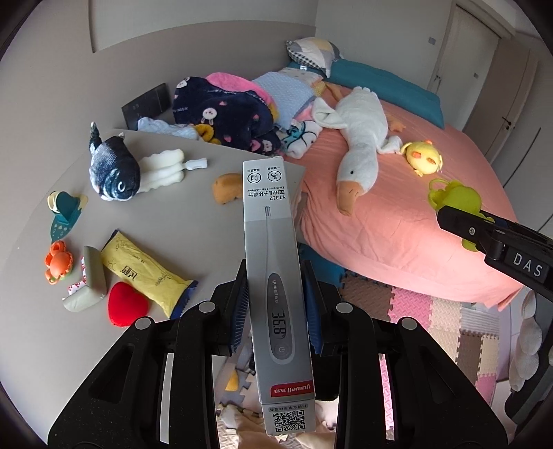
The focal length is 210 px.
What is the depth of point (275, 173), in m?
0.13
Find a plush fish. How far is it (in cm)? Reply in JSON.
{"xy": [114, 170], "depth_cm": 20.5}
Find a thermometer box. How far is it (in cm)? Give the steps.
Position in the image: (277, 309)
Endpoints: (249, 298), (302, 293)
Span in pixels = √((302 - 249)² + (298 - 293)²) = 53 px
True span ≈ 2.5 cm
Depth = focal length × true span / span in pixels = 210 × 2.5 / 53 = 9.9 cm
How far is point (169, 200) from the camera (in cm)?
26.1
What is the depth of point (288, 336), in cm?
8.8
